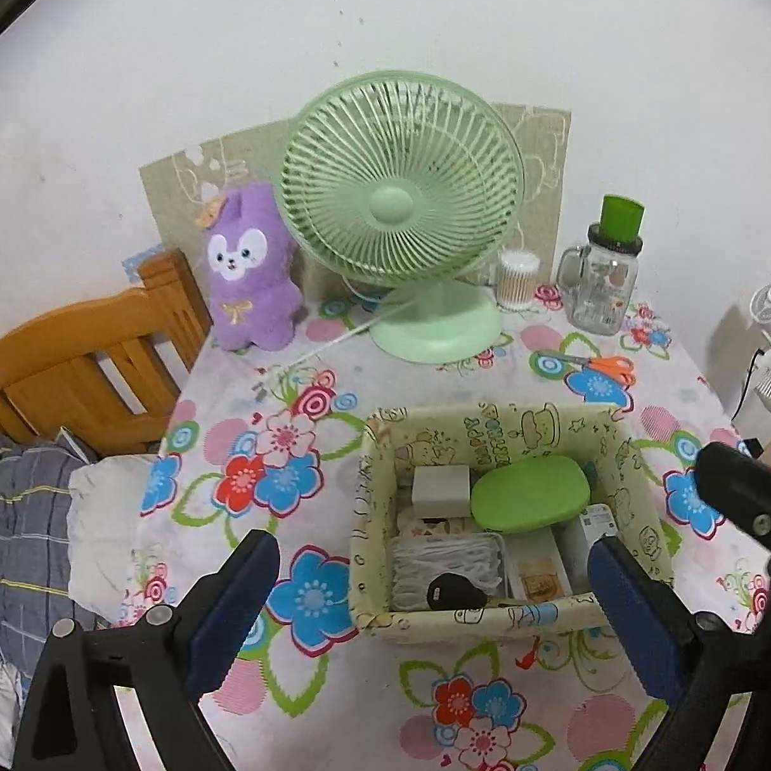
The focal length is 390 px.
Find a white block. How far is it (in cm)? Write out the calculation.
Location: (442, 489)
Opposite edges: (412, 492), (469, 491)
Size in the image = √((469 − 412)² + (492 − 491)²) = 57 px
Physical size ≈ 4.5 cm
Depth = focal length × physical size / size in the image = 390 × 4.5 / 57 = 30.8 cm
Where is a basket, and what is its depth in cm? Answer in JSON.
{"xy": [480, 437], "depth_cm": 30.0}
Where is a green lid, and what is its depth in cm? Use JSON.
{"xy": [621, 213], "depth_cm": 36.5}
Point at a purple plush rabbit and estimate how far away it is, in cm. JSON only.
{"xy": [255, 302], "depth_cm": 43.9}
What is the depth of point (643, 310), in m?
0.533
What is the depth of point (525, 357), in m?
0.463
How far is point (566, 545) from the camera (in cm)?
27.6
